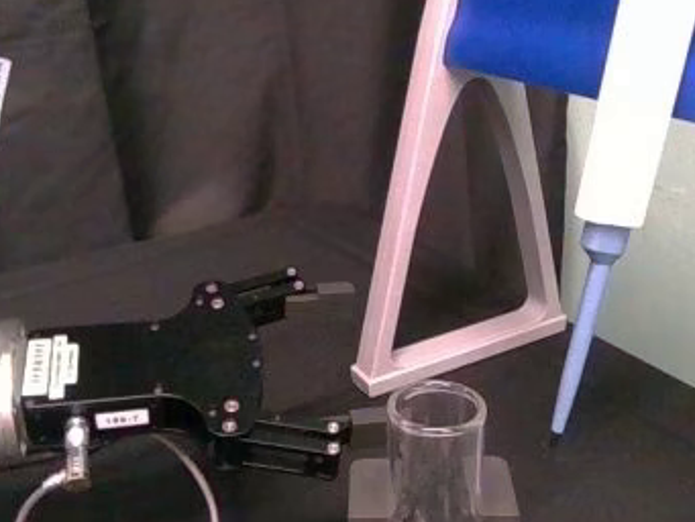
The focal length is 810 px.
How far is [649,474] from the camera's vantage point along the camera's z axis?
1.482ft

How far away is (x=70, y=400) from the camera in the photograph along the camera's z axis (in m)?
0.325

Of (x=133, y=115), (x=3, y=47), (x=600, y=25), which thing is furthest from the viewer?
(x=133, y=115)

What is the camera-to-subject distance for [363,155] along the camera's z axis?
0.869 m

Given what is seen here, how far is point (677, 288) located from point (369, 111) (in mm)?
396

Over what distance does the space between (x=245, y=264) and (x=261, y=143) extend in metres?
0.152

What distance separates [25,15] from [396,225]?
38.7cm

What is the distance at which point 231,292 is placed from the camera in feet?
1.273

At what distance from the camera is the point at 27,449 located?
1.087ft

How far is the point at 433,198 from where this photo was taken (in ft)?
3.155

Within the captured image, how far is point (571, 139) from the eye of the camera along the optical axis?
90.7 centimetres

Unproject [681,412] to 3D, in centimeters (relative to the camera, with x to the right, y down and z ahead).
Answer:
(21.0, 9.5, 50.0)

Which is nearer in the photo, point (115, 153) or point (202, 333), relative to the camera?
point (202, 333)

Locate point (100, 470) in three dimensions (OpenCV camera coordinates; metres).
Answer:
(-0.141, 0.120, 0.468)

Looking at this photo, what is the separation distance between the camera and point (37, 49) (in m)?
0.682

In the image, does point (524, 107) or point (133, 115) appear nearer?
point (524, 107)

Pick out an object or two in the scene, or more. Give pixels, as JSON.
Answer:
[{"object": "tube", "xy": [435, 488]}]

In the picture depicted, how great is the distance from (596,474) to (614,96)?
0.776 ft
